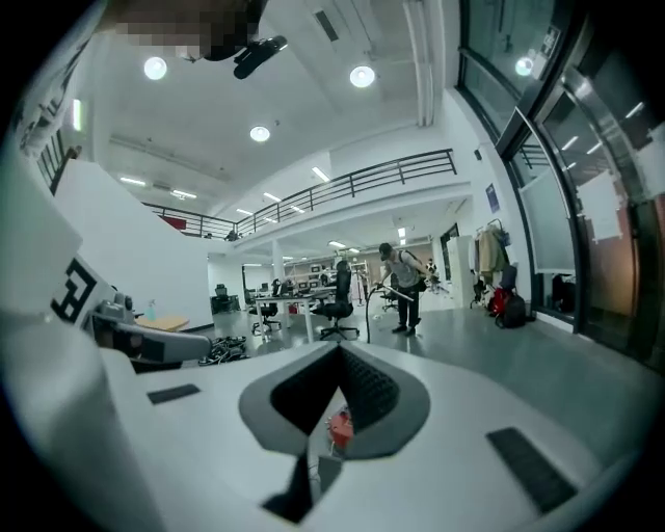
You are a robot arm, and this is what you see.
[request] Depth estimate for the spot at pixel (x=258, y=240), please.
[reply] Approximately 5340 mm
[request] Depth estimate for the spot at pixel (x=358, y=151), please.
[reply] Approximately 4097 mm
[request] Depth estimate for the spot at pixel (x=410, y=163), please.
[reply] Approximately 3445 mm
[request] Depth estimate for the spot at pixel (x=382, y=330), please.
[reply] Approximately 2628 mm
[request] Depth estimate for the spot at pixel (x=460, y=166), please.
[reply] Approximately 2807 mm
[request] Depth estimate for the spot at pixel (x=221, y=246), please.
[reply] Approximately 5583 mm
